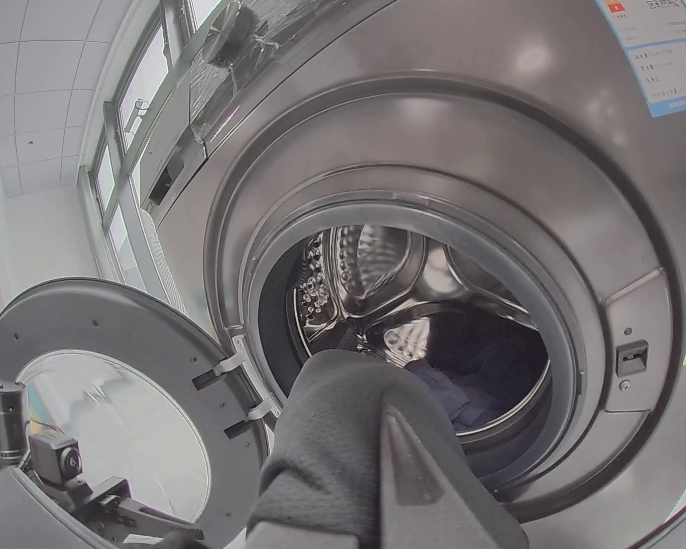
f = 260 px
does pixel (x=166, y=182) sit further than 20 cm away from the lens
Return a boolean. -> true
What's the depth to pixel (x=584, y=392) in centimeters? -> 12.3 cm
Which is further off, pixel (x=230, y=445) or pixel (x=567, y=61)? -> pixel (x=230, y=445)
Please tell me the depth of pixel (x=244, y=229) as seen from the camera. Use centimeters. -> 24.1 cm
